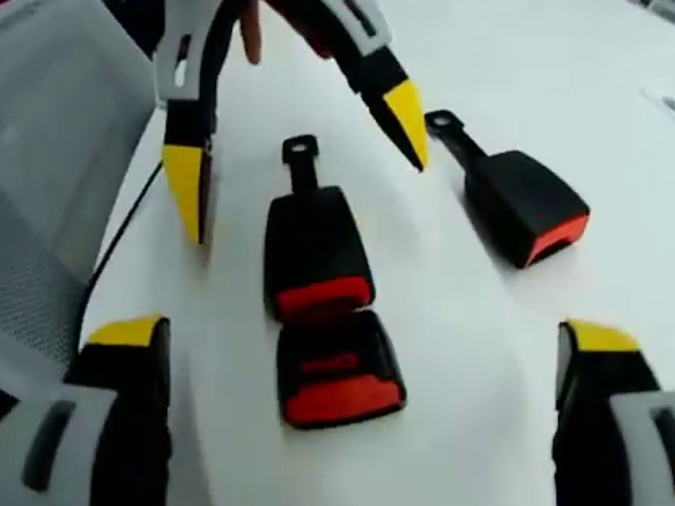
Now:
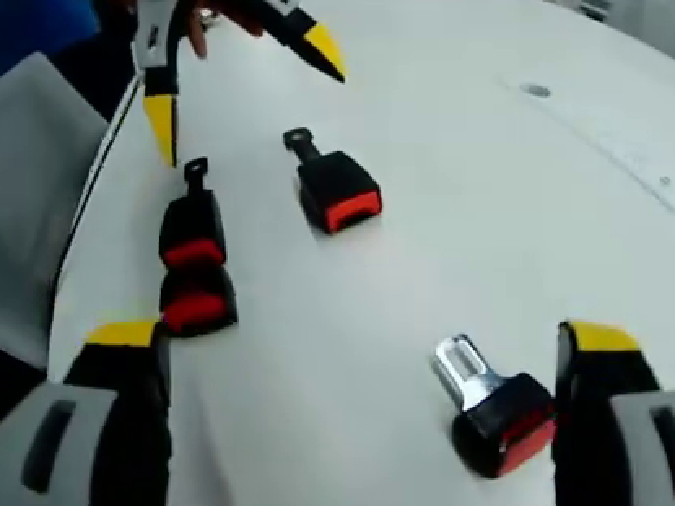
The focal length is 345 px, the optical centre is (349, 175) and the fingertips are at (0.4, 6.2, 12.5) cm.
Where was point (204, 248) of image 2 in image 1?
[351, 289]
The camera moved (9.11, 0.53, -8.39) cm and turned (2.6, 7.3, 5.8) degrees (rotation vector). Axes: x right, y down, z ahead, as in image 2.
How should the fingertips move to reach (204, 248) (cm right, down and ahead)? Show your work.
Same point in image 1: (351, 289)
Lens distortion: too large to triangulate
Depth by eye ≈ 23.0 cm
Right of the camera ≈ -10.5 cm
Down from the camera ≈ 5.3 cm
Offset = (right, down, depth) − fingertips = (-10.5, 5.3, 23.0) − (0.4, 6.2, 12.5) = (-10.9, -0.9, 10.5) cm
Is that point where the fingertips would close? no
